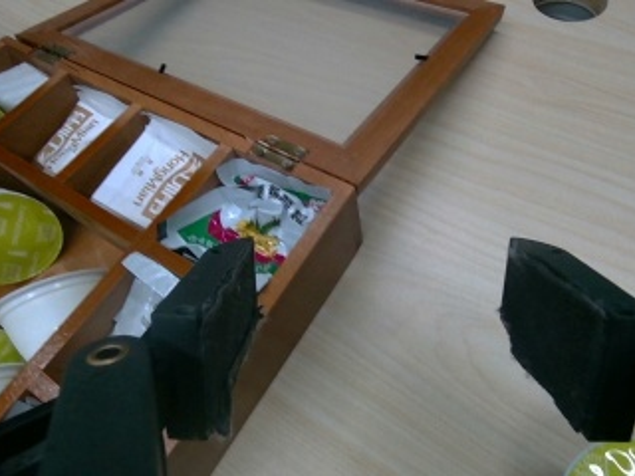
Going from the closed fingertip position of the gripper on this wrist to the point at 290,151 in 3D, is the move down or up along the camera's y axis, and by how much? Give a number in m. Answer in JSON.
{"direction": "up", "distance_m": 0.046}

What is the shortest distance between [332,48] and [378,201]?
135 millimetres

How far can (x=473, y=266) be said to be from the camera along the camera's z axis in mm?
213

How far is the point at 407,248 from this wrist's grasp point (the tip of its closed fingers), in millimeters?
116

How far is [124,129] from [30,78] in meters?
0.096

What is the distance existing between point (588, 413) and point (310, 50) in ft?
0.974

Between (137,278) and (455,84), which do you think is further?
(455,84)

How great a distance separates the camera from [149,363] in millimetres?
63

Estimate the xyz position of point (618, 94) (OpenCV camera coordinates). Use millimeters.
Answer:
(182, -87, 249)

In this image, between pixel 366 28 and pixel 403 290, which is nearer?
pixel 403 290

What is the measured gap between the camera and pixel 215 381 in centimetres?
7.3

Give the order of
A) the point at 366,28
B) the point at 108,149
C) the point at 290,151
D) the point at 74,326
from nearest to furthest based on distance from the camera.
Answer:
the point at 74,326 → the point at 290,151 → the point at 108,149 → the point at 366,28

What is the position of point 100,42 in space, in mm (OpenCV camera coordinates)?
(-172, -156, 351)

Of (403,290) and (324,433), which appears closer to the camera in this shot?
(324,433)

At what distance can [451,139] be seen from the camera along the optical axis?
9.95 inches

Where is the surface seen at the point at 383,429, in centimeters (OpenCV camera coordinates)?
(2.9, 8.3, 18.5)

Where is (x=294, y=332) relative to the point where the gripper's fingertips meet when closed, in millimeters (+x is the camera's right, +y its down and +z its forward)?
(-26, 37, 87)

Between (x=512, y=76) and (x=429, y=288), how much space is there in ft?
0.519

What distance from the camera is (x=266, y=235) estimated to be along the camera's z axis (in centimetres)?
18.7

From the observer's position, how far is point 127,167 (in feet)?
0.730

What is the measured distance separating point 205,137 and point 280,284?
90 millimetres

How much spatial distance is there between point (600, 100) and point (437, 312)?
6.70 inches

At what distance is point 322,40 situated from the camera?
0.313 m

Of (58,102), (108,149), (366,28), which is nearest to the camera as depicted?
(108,149)

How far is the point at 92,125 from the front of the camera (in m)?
0.253

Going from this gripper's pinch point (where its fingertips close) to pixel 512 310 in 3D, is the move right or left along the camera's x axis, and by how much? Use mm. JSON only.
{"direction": "right", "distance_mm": 25}

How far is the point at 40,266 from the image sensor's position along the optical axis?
0.805 ft
